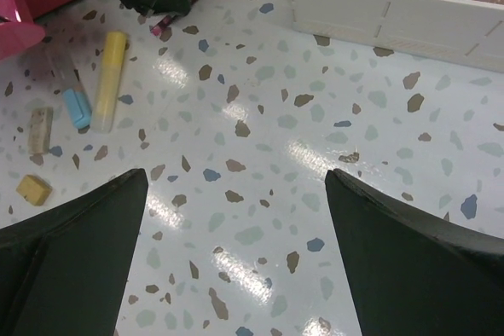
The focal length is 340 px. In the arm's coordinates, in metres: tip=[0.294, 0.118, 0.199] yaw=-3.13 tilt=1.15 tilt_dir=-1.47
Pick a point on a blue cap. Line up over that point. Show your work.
Blue cap: pixel (76, 101)
Where the gripper would land: (277, 203)
Gap right in the image ≈ -0.221 m
Gap up in the image ≈ 0.117 m
Image right, in the arm's axes = (cos(yaw), sin(yaw)) = (cos(-3.13), sin(-3.13)) = (-1.000, -0.012)
Image up, in the arm's axes = (-sin(yaw), cos(yaw)) = (0.012, -1.000)
Move = gap right · image right + gap up · image up = -0.221 · (-1.000, -0.012) + 0.117 · (0.012, -1.000) = (0.222, -0.114) m
Target = tip + move = (0.294, 0.118) + (0.222, -0.114) = (0.516, 0.004) m
Distance to move = √(0.222² + (-0.114)²) = 0.250 m
Already lined up (within 0.02 m)? 0.250 ≥ 0.02, so no
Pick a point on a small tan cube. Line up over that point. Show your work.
Small tan cube: pixel (32, 188)
Where the gripper would land: (277, 203)
Gap right in the image ≈ -0.269 m
Gap up in the image ≈ 0.019 m
Image right, in the arm's axes = (cos(yaw), sin(yaw)) = (cos(-3.13), sin(-3.13)) = (-1.000, -0.012)
Image up, in the arm's axes = (-sin(yaw), cos(yaw)) = (0.012, -1.000)
Move = gap right · image right + gap up · image up = -0.269 · (-1.000, -0.012) + 0.019 · (0.012, -1.000) = (0.269, -0.016) m
Target = tip + move = (0.294, 0.118) + (0.269, -0.016) = (0.563, 0.102) m
Distance to move = √(0.269² + (-0.016)²) = 0.269 m
Already lined up (within 0.02 m)? 0.269 ≥ 0.02, so no
